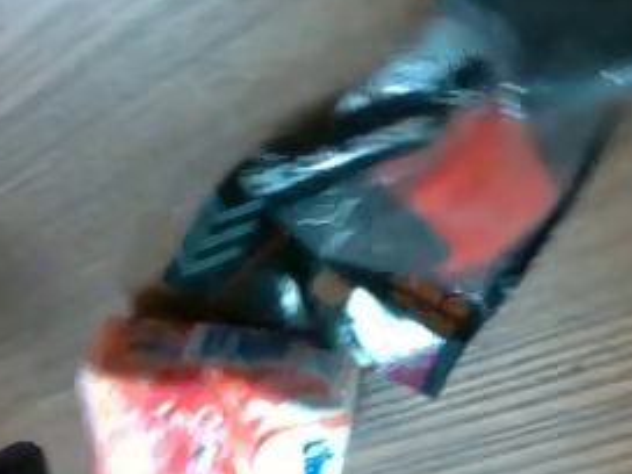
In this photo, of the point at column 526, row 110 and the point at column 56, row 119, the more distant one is the point at column 56, row 119.
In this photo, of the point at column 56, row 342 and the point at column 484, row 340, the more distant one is the point at column 56, row 342.
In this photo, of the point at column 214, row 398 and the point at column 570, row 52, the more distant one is the point at column 214, row 398.
